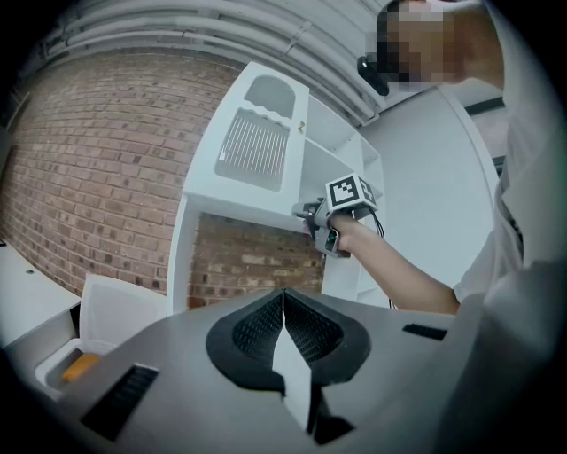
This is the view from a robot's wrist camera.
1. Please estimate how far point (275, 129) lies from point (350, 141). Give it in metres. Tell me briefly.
They're about 0.595 m apart.
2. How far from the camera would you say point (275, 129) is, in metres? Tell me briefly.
Roughly 0.386 m from the viewpoint.
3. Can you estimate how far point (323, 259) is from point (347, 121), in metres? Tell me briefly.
Somewhere around 1.538 m.
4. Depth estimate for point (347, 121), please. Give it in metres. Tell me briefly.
Approximately 1.215 m.
